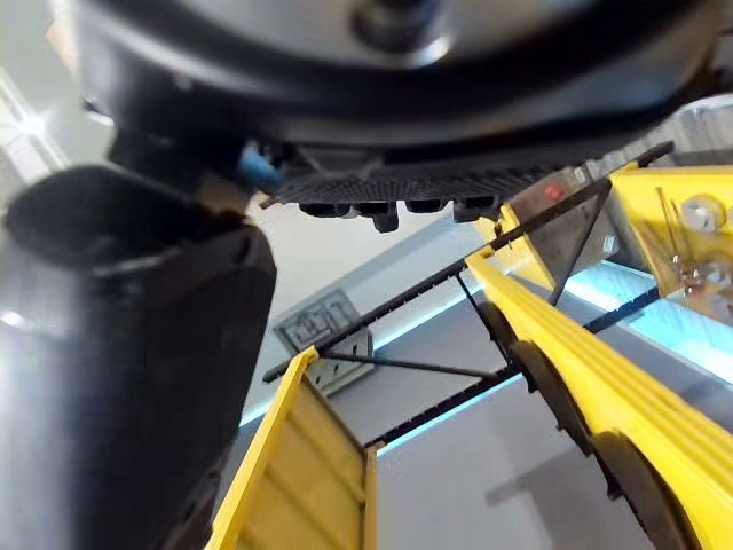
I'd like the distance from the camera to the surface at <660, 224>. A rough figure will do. 85 centimetres
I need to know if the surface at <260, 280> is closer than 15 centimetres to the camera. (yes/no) yes
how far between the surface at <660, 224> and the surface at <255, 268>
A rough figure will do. 109 centimetres
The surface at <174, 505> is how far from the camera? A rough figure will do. 6 centimetres
